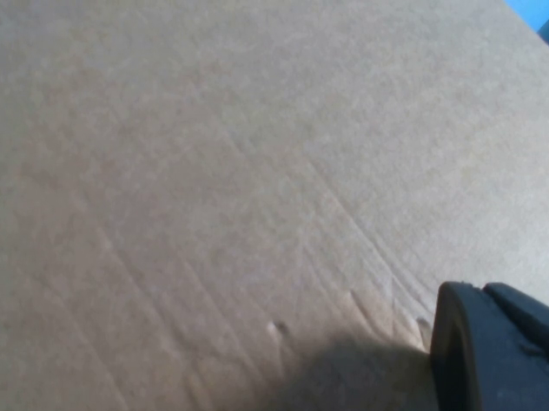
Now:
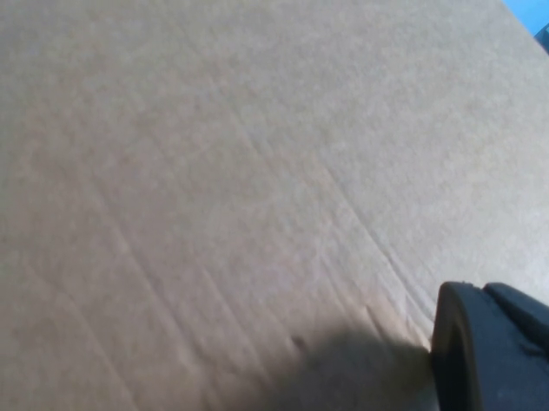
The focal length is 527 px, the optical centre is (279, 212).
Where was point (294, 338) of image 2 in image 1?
[277, 323]
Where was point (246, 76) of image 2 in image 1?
[227, 80]
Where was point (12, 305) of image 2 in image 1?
[2, 301]
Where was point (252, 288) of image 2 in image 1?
[234, 277]
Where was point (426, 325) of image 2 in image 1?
[414, 307]
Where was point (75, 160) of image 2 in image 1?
[60, 168]
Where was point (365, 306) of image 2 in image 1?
[349, 290]
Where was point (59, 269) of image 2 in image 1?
[46, 267]
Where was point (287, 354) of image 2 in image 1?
[269, 338]
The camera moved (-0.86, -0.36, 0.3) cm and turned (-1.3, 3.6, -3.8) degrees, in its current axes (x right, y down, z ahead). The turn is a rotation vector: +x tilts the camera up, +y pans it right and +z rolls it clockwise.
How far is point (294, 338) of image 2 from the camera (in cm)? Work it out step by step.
Match in image 1: (277, 323)
Lens distortion: small
Corrected for the turn = (277, 323) rotated by (1.3, -3.6, 3.8) degrees = (237, 309)
Shift in x = 237 - 294 = -57 px
Pixels from centre = 237 - 279 = -42 px
Depth = (focal length · move right - pixels from centre · move ahead) / shift = (527 · (-0.86) - (-42) · 0.3) / (-57) = (-453.22 - (-12.6)) / (-57) = -440.62 / (-57) = 7.7 cm
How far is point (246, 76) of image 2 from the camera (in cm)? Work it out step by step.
Match in image 1: (227, 80)
Lens distortion: small
Corrected for the turn = (227, 80) rotated by (1.3, -3.6, 3.8) degrees = (202, 62)
Shift in x = 202 - 246 = -44 px
Pixels from centre = 202 - 279 = -77 px
Depth = (focal length · move right - pixels from centre · move ahead) / shift = (527 · (-0.86) - (-77) · 0.3) / (-44) = (-453.22 - (-23.1)) / (-44) = -430.12 / (-44) = 9.8 cm
